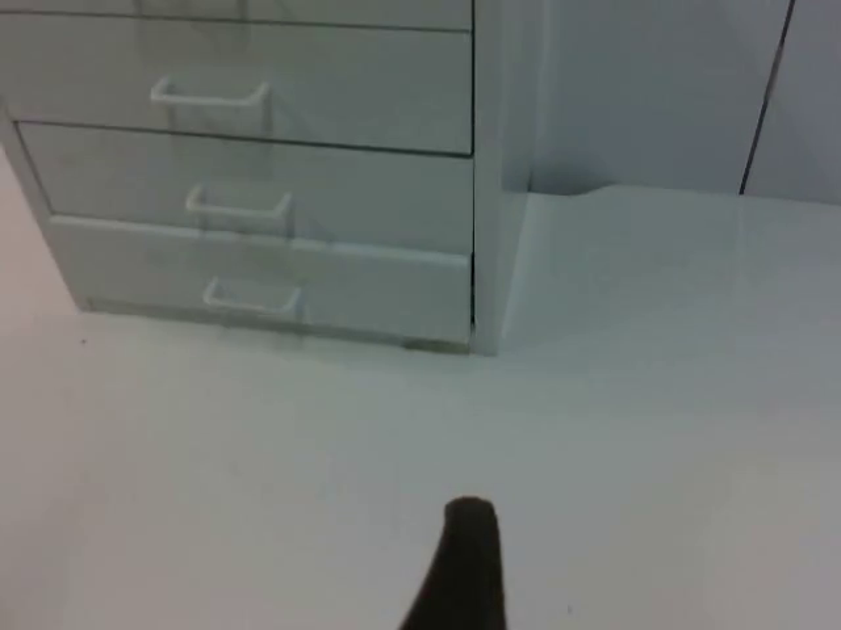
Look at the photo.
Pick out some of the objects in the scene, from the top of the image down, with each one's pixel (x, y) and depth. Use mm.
- white drawer cabinet: [798, 155]; 706 mm
- white drawer cabinet: [348, 166]; 508 mm

